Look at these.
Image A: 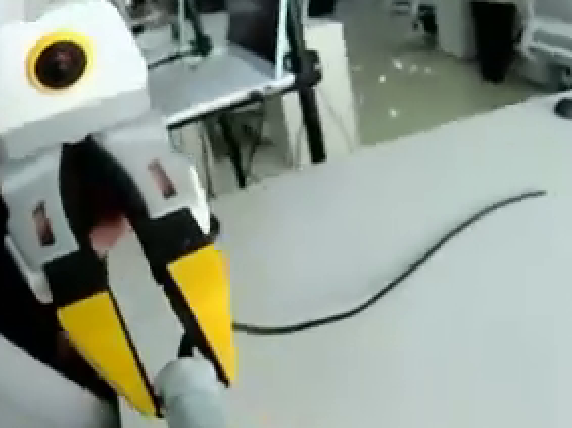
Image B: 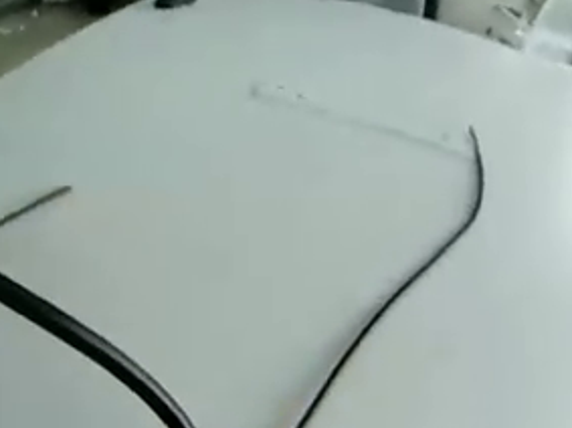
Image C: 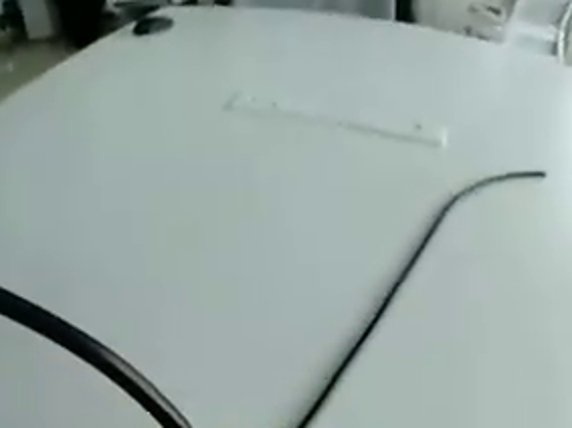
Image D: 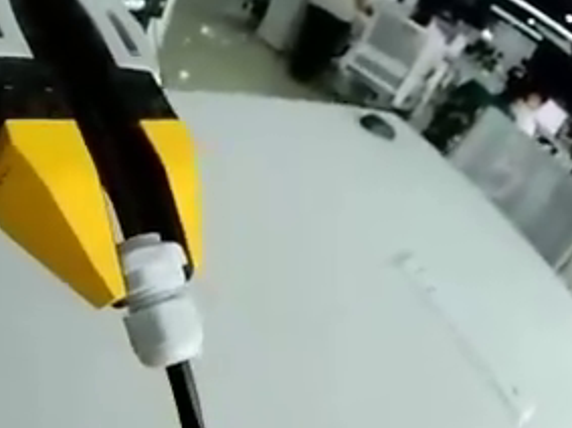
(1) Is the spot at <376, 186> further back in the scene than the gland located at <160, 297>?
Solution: Yes
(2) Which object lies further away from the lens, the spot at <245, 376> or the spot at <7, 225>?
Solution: The spot at <245, 376> is the more distant one.
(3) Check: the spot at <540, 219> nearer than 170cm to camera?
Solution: Yes
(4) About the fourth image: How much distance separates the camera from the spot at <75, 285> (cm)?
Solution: It's 9.1cm away.
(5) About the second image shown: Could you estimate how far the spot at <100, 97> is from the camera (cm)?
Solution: It's about 54.3cm away.
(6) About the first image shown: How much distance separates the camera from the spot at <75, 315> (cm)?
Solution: It's roughly 13.5cm from the lens.
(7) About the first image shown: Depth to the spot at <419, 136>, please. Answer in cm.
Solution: 75.3cm, roughly.
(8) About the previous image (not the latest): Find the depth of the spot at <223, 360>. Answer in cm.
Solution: It's 28.7cm away.
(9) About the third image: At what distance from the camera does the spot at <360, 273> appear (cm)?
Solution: Close to 35.6cm.
